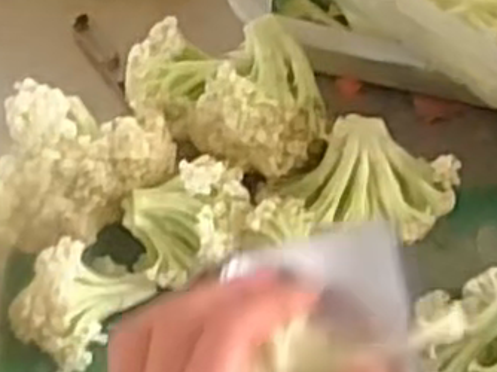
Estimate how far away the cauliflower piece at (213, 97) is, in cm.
60.4
